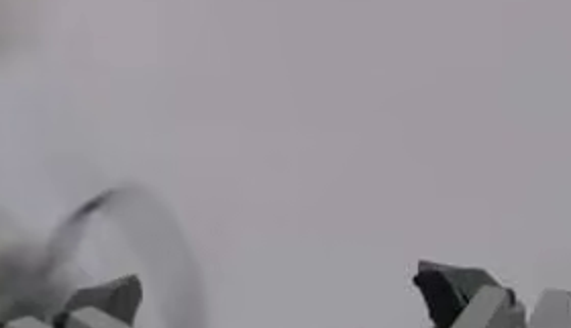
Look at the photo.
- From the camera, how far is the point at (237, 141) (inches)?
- 17 in.
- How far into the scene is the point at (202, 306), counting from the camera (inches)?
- 18 in.
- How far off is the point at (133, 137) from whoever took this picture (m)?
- 0.46 m.
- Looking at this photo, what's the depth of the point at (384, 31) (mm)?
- 379 mm.
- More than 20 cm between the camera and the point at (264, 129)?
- Yes.
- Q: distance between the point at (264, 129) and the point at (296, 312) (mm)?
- 118 mm.
